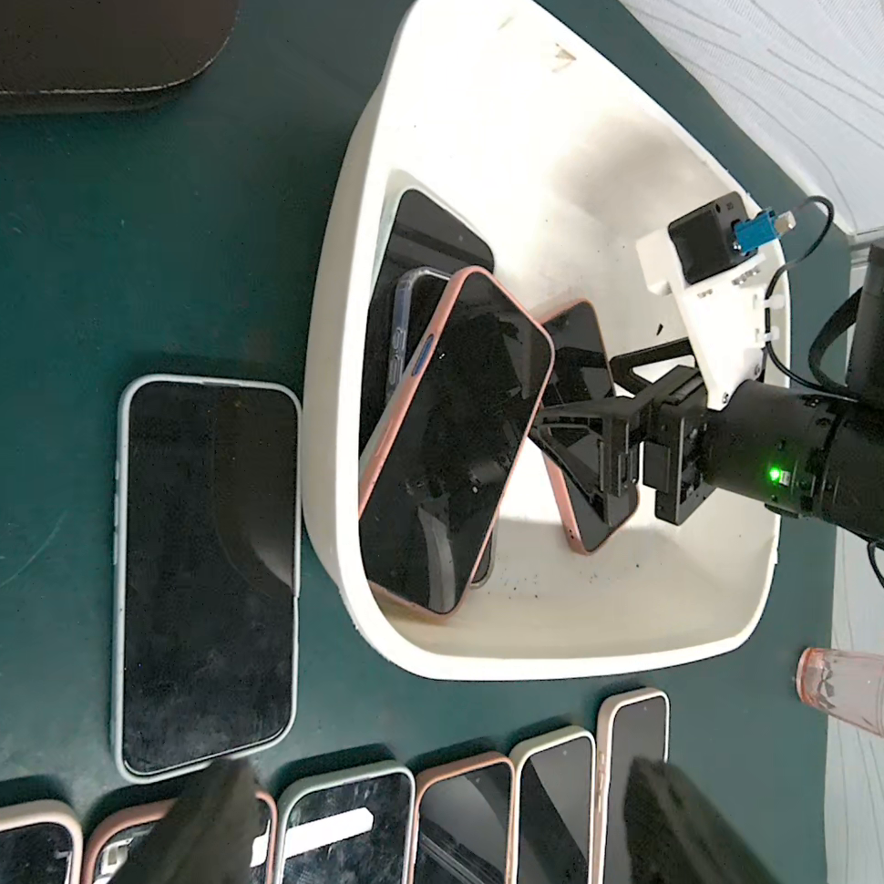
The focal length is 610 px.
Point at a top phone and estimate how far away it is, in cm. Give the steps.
Pixel: (449, 436)
Endpoints: (389, 594), (504, 289)
Size in pixels = √((504 - 389)² + (594 - 289)²) = 326 px
Real size ≈ 14.7 cm
Distance from the camera = focal length · real size / size in pixels = 610 · 14.7 / 326 = 27.5 cm
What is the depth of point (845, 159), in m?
0.600
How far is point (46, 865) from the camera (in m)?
0.214
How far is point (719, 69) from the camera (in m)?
0.505
